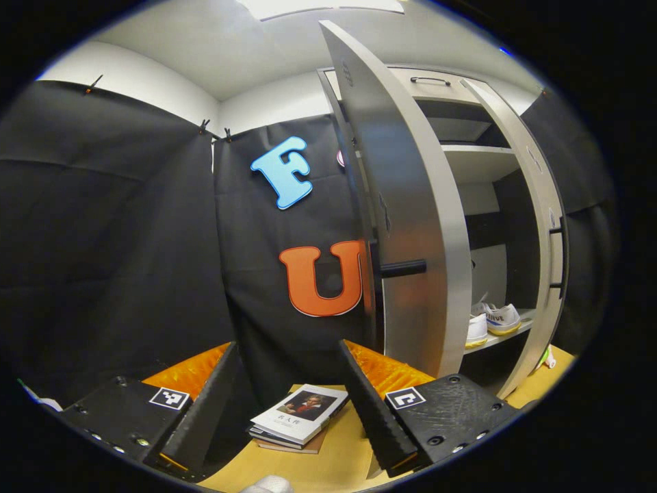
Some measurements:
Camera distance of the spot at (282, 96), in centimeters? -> roughly 125.6 centimeters
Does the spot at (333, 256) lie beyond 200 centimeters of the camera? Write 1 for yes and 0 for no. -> 0
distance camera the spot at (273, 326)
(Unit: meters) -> roughly 0.778 meters
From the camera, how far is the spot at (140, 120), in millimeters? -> roughly 435 millimeters
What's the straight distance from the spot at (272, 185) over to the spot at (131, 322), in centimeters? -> roughly 77.0 centimeters
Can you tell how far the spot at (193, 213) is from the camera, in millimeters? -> roughly 689 millimeters
